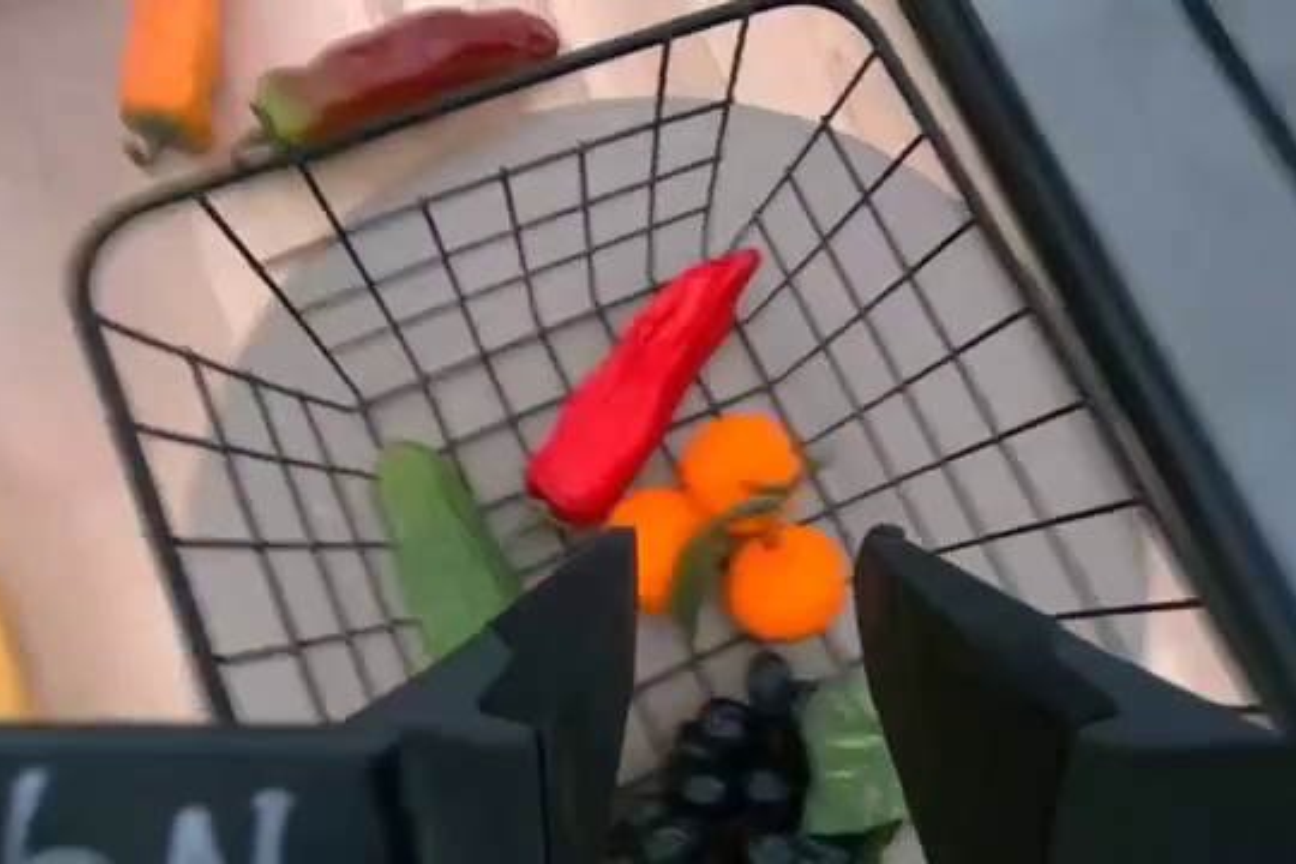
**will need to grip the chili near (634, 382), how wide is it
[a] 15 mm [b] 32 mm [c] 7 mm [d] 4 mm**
b

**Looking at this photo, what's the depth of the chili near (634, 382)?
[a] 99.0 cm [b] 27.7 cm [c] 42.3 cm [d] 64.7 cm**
b

